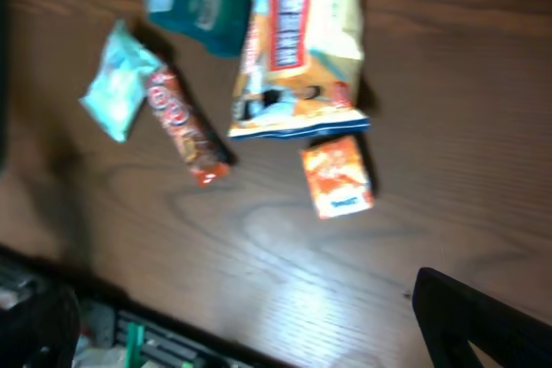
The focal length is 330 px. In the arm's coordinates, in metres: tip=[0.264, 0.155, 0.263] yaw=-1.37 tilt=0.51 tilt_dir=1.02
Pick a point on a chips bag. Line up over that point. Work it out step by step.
Chips bag: at (300, 61)
Where the gripper would land: (333, 198)
Gap right in the picture ≈ -0.034 m
Gap up in the picture ≈ 0.132 m
Picture right, in the arm's axes = (cos(yaw), sin(yaw)) = (cos(-1.37), sin(-1.37)) = (0.199, -0.980)
Picture up, in the arm's axes = (-sin(yaw), cos(yaw)) = (0.980, 0.199)
Move = gap right × picture right + gap up × picture up = -0.034 × (0.199, -0.980) + 0.132 × (0.980, 0.199) = (0.123, 0.060) m
Target = tip + move = (0.264, 0.155) + (0.123, 0.060) = (0.387, 0.215) m
Length of the move = √(0.123² + 0.060²) = 0.137 m
Lined up already (within 0.02 m)? 0.137 ≥ 0.02, so no
